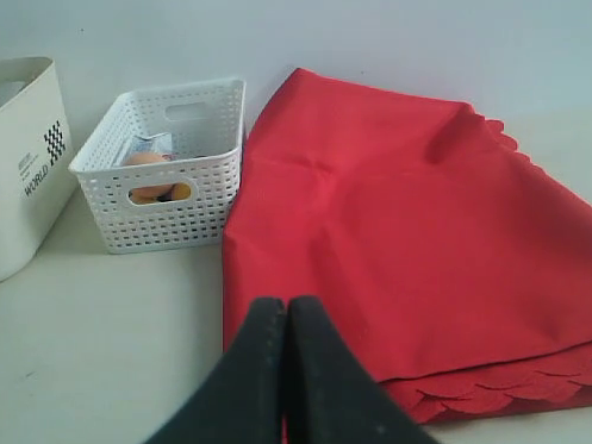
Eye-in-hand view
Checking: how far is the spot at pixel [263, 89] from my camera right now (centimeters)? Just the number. 67
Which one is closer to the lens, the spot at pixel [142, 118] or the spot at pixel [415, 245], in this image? spot at pixel [415, 245]
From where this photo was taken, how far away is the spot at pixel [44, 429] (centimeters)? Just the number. 37
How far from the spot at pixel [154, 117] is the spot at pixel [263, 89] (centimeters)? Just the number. 13
